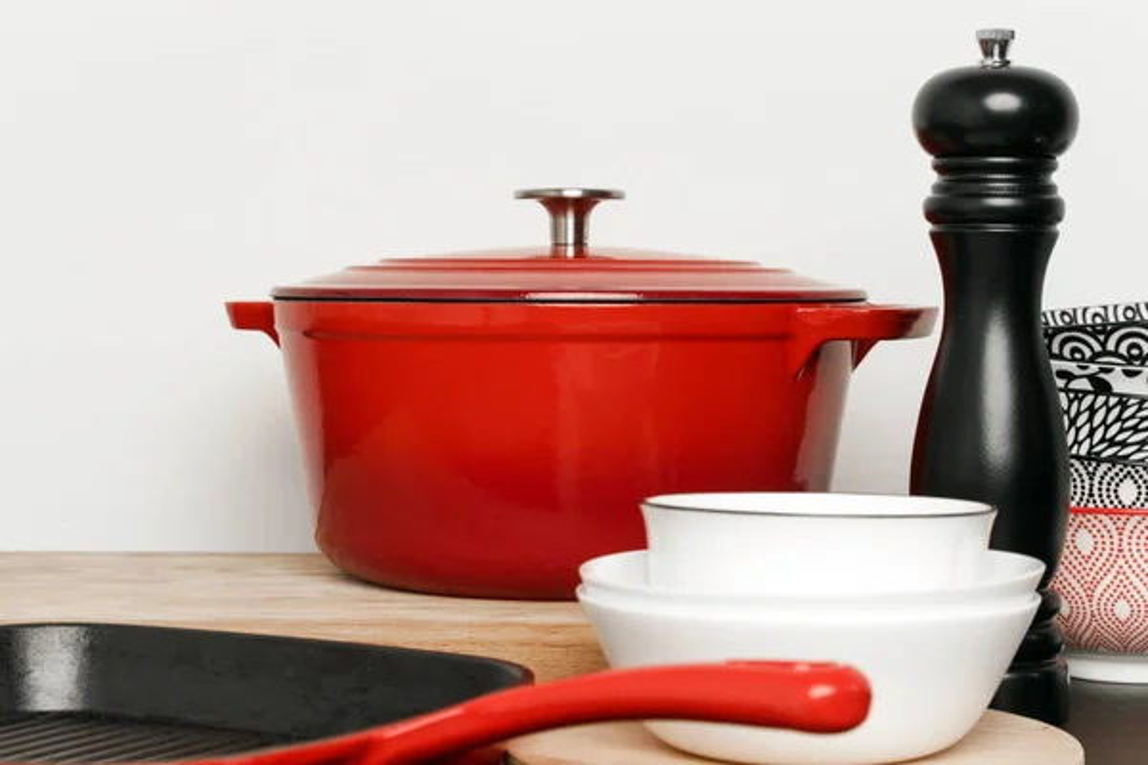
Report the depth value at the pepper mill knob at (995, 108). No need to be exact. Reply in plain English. Somewhere near 1.04 meters.
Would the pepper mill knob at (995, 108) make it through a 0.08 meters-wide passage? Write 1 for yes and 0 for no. 1
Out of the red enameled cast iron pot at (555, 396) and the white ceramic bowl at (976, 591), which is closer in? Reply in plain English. Should be the white ceramic bowl.
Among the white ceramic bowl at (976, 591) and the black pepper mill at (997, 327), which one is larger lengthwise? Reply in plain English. The black pepper mill is bigger in reality.
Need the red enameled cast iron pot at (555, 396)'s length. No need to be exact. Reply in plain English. Somewhere around 0.26 meters.
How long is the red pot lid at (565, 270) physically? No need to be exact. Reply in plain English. My estimate is 0.24 meters.
